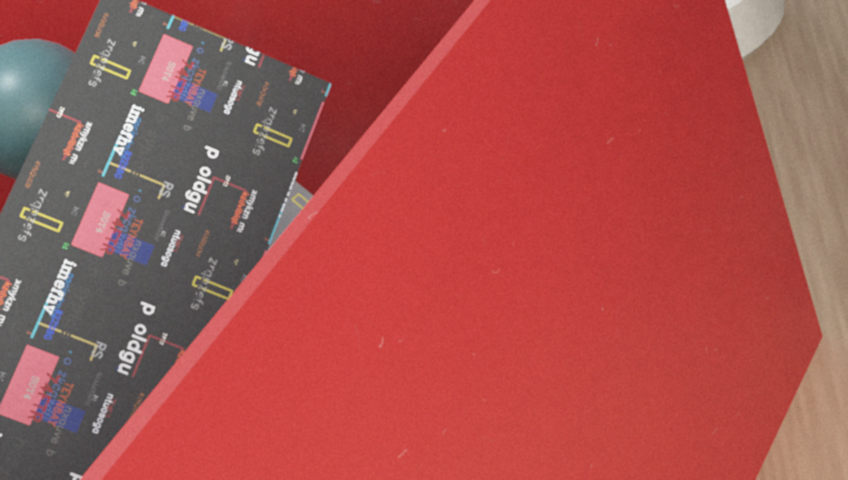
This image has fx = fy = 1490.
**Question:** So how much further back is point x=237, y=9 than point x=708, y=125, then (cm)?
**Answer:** 11.8

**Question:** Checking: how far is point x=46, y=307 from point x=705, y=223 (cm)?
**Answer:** 20.2

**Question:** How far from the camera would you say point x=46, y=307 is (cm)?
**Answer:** 40.5

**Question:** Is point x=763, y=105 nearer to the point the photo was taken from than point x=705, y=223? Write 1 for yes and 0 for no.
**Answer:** 0

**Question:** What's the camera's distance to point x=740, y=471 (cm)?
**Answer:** 49.8

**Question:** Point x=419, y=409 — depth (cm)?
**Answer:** 35.1

